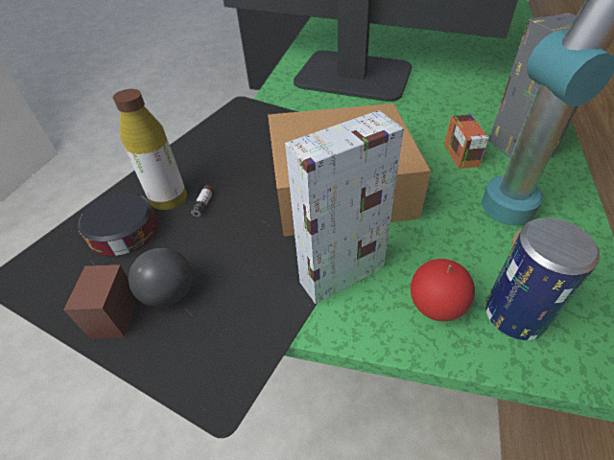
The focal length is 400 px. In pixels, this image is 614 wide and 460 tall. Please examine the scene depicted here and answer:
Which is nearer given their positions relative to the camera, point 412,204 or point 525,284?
point 525,284

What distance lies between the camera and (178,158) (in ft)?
2.109

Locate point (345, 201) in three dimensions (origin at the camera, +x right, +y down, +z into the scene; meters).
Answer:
(0.035, -0.025, 0.356)

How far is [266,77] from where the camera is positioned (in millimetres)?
2372

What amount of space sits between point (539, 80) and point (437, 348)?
30.0 centimetres

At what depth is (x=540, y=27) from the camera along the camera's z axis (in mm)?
493

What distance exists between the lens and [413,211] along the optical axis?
1.685 feet

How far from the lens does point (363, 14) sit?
27.63 inches

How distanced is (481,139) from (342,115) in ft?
0.670

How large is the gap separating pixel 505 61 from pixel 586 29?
21.82 inches

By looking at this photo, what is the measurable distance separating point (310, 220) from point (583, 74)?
297 mm

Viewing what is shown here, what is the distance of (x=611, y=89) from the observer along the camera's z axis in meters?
0.728

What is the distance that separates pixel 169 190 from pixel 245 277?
168mm

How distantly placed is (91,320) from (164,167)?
205 mm

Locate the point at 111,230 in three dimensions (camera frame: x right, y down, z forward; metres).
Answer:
(-0.230, 0.001, 0.490)

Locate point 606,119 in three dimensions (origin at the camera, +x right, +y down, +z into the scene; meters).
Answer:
(0.581, -0.215, 0.730)

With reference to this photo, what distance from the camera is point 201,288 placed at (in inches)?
18.41

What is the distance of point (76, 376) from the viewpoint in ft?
4.139

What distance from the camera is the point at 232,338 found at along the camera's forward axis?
0.422 metres
